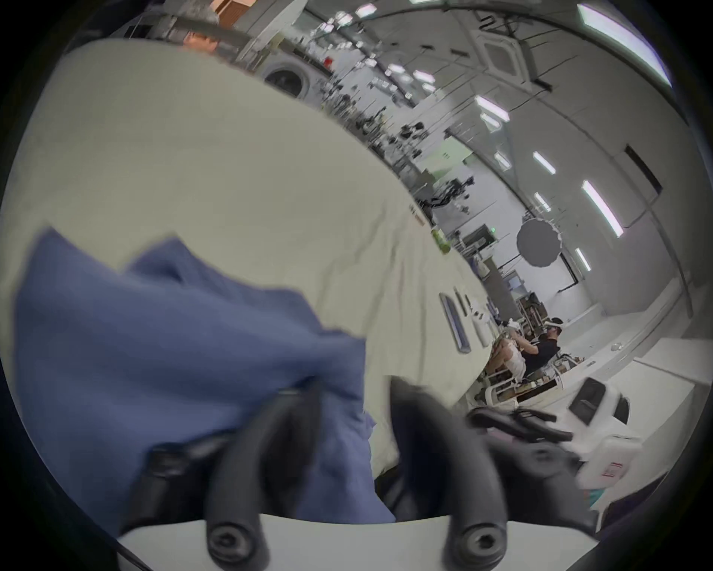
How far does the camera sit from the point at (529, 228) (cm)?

It's roughly 272.4 cm from the lens.

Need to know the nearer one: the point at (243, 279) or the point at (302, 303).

Looks like the point at (243, 279).

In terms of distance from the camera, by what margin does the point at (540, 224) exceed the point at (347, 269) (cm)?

I'd say 233.4 cm.

